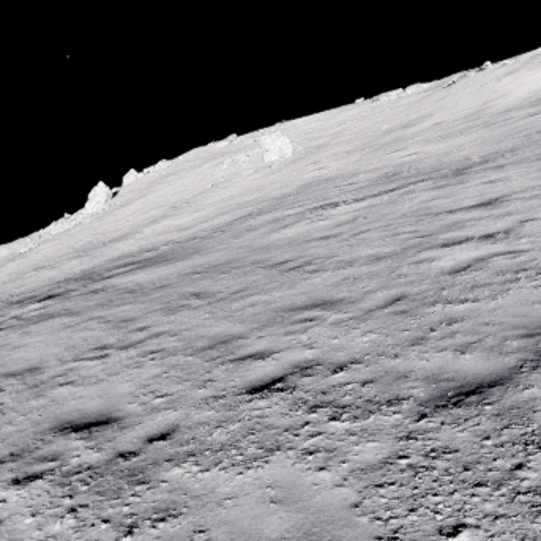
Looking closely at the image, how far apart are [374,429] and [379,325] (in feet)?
8.41

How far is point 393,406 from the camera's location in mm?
5049

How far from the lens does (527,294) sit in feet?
22.6

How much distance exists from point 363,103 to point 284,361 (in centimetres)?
5146

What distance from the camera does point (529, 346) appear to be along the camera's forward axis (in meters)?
5.55

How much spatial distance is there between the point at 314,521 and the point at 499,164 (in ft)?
54.3

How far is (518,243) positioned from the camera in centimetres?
918

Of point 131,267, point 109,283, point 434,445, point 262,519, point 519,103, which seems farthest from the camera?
point 519,103

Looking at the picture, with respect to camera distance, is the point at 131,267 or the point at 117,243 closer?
the point at 131,267

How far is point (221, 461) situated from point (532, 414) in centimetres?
259

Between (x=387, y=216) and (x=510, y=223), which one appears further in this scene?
(x=387, y=216)

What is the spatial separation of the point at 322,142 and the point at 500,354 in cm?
3889

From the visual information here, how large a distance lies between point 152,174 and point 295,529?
59.3 meters

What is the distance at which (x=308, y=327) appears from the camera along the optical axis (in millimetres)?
7846

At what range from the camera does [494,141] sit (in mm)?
23016

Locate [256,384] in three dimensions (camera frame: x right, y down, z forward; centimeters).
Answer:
(-22, 134, 632)

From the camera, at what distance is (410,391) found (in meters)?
5.23

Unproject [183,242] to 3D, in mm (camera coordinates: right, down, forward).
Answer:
(-4301, -1435, 24163)

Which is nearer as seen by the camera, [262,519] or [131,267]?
[262,519]

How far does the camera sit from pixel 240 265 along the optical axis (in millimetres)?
14061

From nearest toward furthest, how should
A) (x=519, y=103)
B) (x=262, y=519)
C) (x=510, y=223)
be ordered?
(x=262, y=519) < (x=510, y=223) < (x=519, y=103)

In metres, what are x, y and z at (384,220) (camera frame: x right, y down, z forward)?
(3.05, -1.47, 14.54)

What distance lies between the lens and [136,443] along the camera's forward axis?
5.56m
